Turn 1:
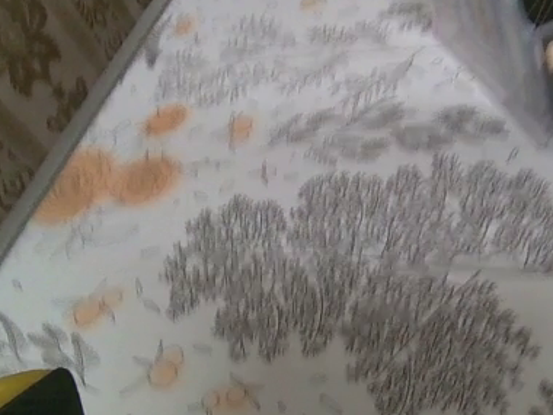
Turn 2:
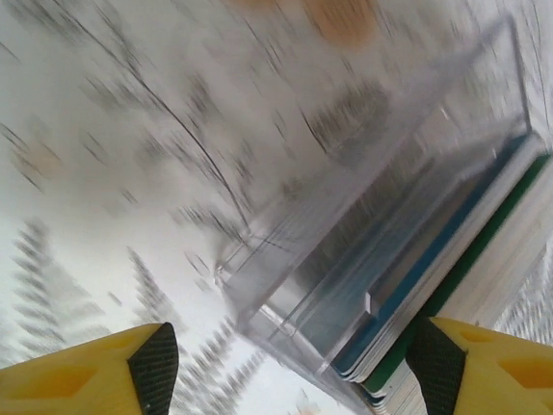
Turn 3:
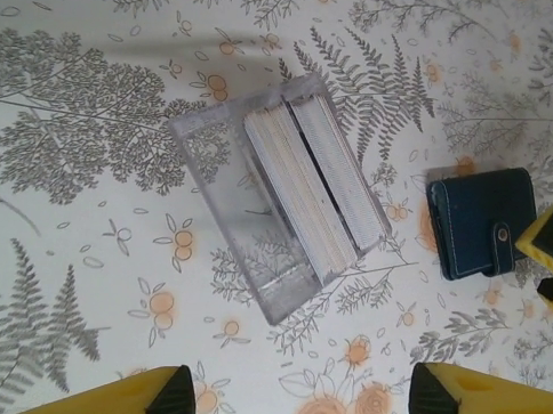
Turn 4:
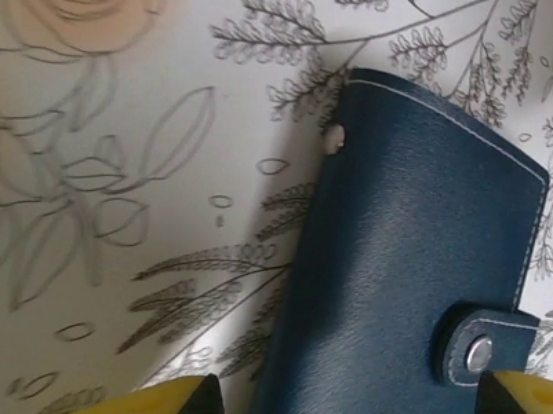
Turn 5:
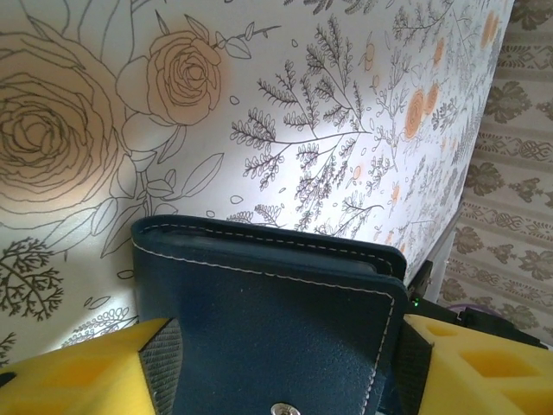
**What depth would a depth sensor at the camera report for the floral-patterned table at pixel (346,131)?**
Approx. 0.185 m.

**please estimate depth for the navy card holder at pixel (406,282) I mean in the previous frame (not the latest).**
Approx. 0.115 m.

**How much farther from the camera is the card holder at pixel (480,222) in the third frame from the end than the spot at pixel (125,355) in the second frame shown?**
0.260 m.

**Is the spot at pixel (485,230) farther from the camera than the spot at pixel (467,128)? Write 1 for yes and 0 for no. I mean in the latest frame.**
1

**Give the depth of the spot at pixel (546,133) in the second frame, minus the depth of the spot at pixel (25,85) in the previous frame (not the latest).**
0.123 m.

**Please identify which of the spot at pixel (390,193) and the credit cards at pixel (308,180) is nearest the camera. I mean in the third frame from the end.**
The credit cards at pixel (308,180).

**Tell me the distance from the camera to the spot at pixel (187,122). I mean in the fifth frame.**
Approx. 0.102 m.

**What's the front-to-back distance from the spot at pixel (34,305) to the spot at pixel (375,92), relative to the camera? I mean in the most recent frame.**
Approx. 0.118 m.

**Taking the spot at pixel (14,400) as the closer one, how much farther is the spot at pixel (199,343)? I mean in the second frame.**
Approx. 0.084 m.

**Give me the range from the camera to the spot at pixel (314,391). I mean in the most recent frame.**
Approx. 0.095 m.

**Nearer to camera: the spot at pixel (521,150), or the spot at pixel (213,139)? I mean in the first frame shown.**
The spot at pixel (521,150).

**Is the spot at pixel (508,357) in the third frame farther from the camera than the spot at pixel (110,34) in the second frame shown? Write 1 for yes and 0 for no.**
1

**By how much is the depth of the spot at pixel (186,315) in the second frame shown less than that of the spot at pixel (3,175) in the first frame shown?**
0.225 m.

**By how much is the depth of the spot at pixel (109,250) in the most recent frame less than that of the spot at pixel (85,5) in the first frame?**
0.324 m.

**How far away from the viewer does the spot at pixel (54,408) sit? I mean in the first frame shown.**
Approx. 0.093 m.

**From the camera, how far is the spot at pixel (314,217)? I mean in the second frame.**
Approx. 0.155 m.

